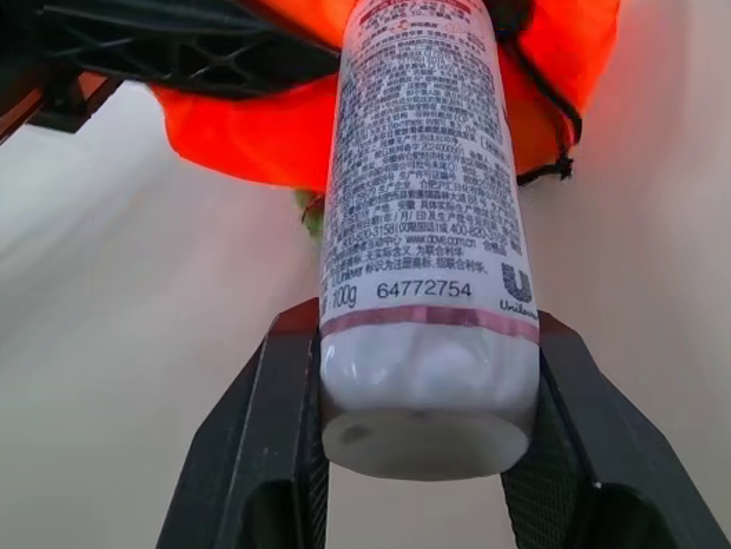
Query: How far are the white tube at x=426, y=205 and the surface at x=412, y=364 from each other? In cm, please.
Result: 2.2 centimeters
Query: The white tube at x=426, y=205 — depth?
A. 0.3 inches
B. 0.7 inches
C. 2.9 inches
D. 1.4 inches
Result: C
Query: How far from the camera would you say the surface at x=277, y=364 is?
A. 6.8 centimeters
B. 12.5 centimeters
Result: A
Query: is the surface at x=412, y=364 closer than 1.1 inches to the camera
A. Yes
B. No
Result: B
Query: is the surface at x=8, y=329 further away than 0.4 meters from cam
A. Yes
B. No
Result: B
